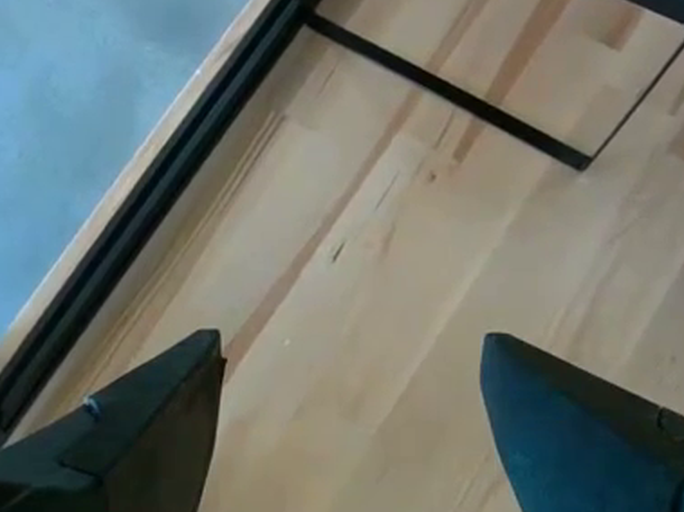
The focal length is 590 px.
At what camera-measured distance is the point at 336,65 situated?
381mm

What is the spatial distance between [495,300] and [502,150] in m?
0.092

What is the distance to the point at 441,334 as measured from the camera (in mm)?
334

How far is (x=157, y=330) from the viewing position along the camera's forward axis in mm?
350

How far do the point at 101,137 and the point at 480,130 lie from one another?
3.879ft

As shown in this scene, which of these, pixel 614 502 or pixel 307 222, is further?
pixel 307 222

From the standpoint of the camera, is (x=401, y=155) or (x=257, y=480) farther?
(x=401, y=155)

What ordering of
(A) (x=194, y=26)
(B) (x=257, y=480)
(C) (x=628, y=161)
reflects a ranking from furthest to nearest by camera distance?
(A) (x=194, y=26) → (C) (x=628, y=161) → (B) (x=257, y=480)

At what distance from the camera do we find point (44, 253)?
50.52 inches

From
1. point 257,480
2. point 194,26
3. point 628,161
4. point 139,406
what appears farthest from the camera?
point 194,26

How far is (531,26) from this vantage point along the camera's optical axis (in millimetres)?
374

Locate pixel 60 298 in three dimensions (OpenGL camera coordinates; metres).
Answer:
(-0.171, -0.026, -0.344)

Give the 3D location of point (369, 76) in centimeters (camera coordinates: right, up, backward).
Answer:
(1.7, 11.5, -37.7)

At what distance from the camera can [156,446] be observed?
0.068 m

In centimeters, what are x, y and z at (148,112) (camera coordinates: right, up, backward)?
(-45.0, 33.4, -133.6)

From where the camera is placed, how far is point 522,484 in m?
0.093

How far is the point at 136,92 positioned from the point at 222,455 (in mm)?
1212

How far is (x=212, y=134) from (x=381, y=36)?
0.418 feet

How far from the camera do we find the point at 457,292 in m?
0.339

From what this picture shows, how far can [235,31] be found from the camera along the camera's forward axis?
386 mm

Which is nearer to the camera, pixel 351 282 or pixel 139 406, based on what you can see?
pixel 139 406

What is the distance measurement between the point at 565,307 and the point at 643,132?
116mm

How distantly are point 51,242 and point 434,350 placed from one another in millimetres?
1192
